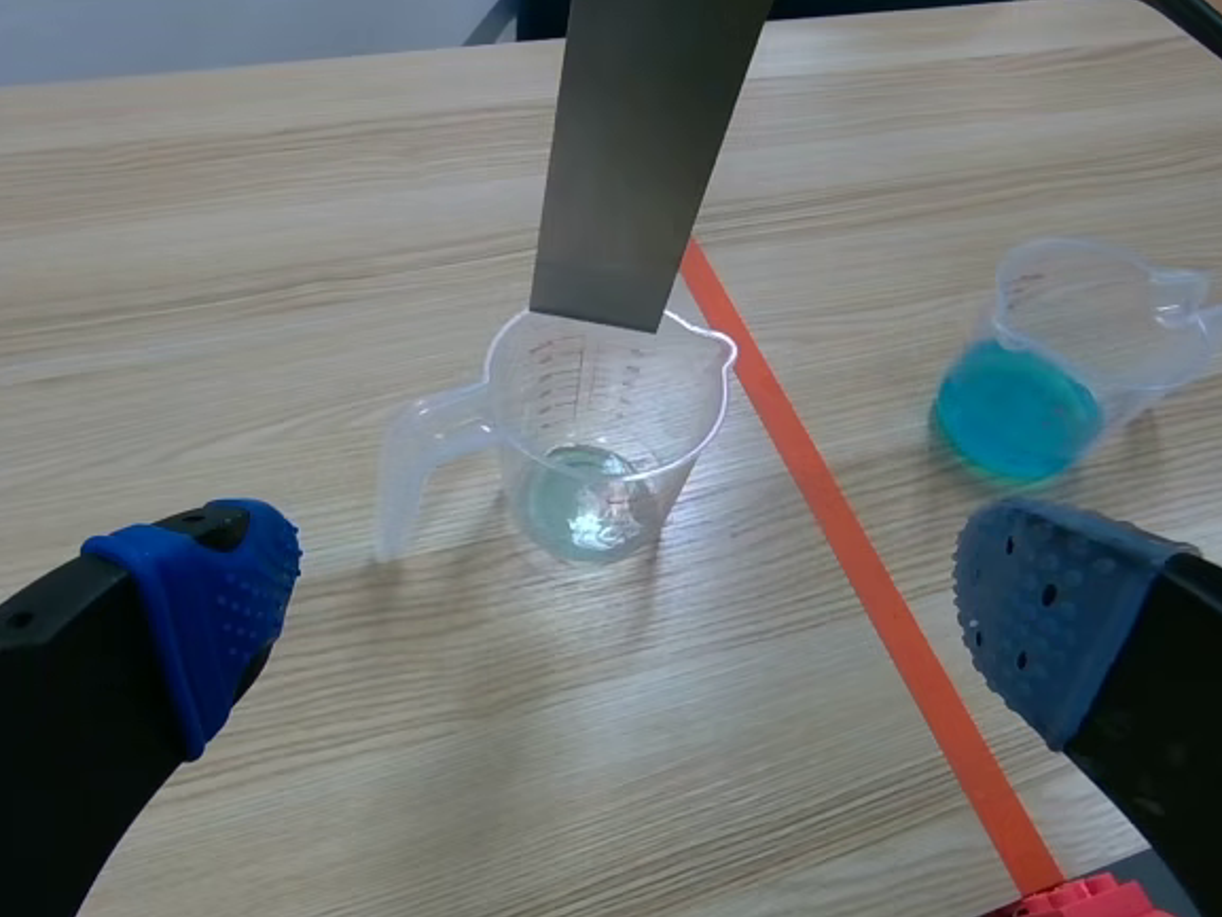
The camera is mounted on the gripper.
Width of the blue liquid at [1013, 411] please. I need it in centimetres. 7.1 cm.
